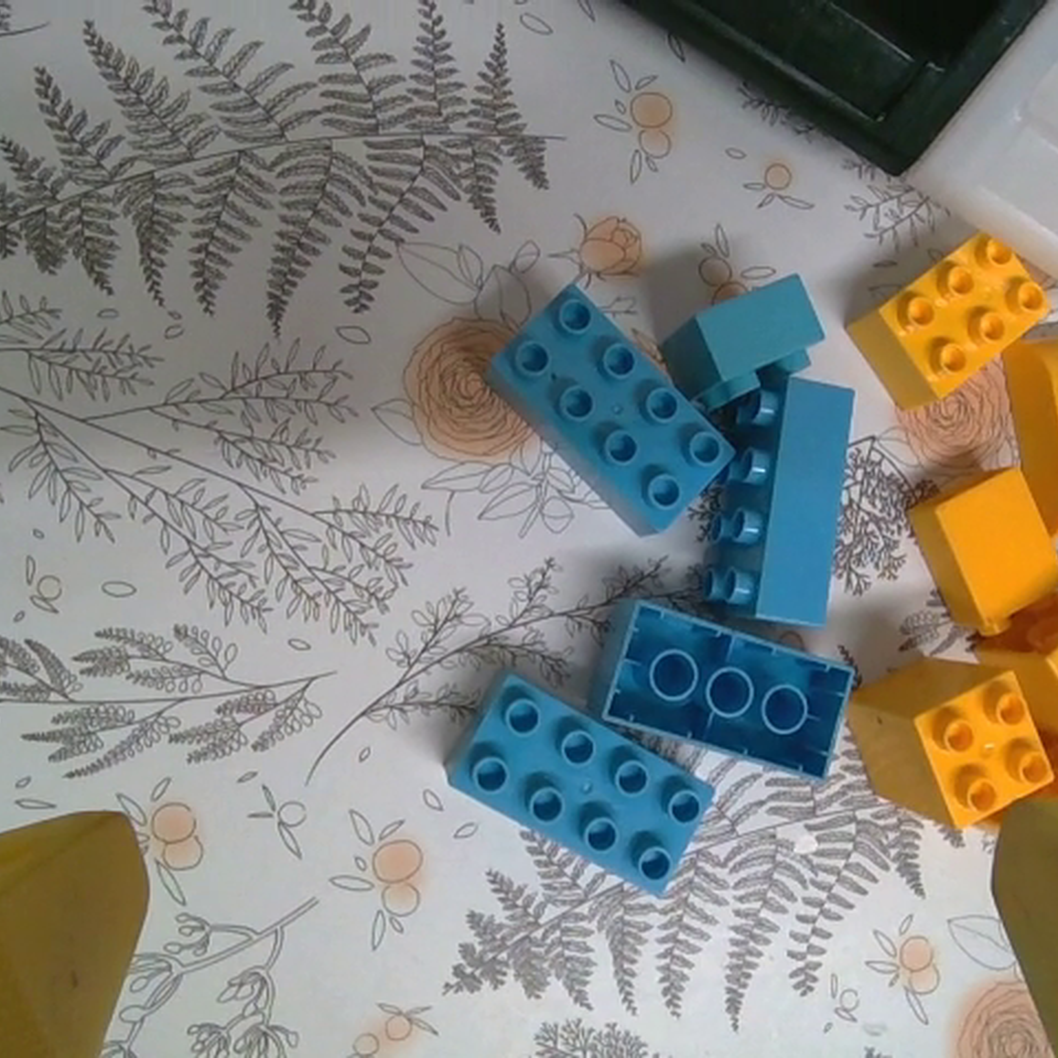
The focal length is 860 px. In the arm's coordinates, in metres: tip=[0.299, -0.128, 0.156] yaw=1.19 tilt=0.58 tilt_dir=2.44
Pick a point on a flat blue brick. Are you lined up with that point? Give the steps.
Flat blue brick: pixel (578, 781)
Where the gripper would land: (459, 708)
Gap right in the picture ~ 0.029 m
Gap up in the picture ~ -0.018 m
Picture right, in the arm's axes = (cos(yaw), sin(yaw)) = (cos(1.19), sin(1.19)) = (0.372, 0.928)
Picture up, in the arm's axes = (-sin(yaw), cos(yaw)) = (-0.928, 0.372)
Move = gap right * picture right + gap up * picture up = 0.029 * (0.372, 0.928) + (-0.018) * (-0.928, 0.372) = (0.027, 0.020) m
New position = tip + move = (0.299, -0.128) + (0.027, 0.020) = (0.326, -0.108) m
Distance to move = sqrt(0.027**2 + 0.020**2) = 0.034 m
Lined up (within 0.02 m)? 0.034 >= 0.02, so no
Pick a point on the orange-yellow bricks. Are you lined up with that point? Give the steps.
Orange-yellow bricks: pixel (1030, 532)
Where the gripper would land: (459, 708)
Gap right in the picture ~ 0.165 m
Gap up in the picture ~ 0.047 m
Picture right, in the arm's axes = (cos(yaw), sin(yaw)) = (cos(1.19), sin(1.19)) = (0.372, 0.928)
Picture up, in the arm's axes = (-sin(yaw), cos(yaw)) = (-0.928, 0.372)
Move = gap right * picture right + gap up * picture up = 0.165 * (0.372, 0.928) + 0.047 * (-0.928, 0.372) = (0.018, 0.171) m
New position = tip + move = (0.299, -0.128) + (0.018, 0.171) = (0.317, 0.043) m
Distance to move = sqrt(0.018**2 + 0.171**2) = 0.172 m
Lined up (within 0.02 m)? 0.172 >= 0.02, so no
